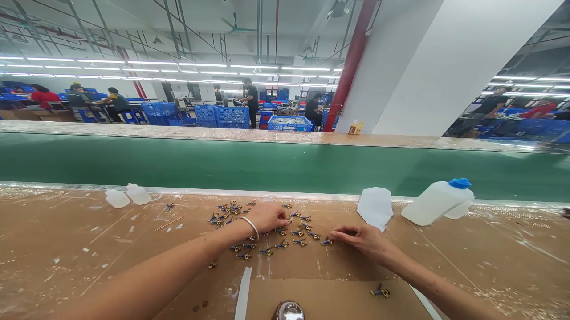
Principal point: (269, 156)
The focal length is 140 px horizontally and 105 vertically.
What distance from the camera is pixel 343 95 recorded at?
1.836 meters

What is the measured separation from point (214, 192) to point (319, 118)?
171.60 inches

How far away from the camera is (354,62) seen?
1.589m

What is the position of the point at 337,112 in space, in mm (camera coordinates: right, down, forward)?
(980, -847, 2013)

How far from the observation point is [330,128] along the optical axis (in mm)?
2141

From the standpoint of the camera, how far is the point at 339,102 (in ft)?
6.182

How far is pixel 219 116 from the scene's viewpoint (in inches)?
126.33

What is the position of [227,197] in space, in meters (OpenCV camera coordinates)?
(-0.135, 0.172, 0.444)

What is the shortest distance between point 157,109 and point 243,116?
103.27 inches

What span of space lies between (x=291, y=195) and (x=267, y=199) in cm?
8.1

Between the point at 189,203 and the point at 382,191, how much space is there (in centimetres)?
61.0

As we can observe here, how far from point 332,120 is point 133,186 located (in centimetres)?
229.7

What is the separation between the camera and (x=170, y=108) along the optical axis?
3939 mm

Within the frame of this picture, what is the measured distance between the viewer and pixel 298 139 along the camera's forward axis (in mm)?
1129

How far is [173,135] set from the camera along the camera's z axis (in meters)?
1.090

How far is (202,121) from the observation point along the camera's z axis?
3851 mm

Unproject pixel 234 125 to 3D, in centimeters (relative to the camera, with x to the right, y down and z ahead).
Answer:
(-84.5, -100.0, 335.8)

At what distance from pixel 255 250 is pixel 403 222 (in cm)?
40.5
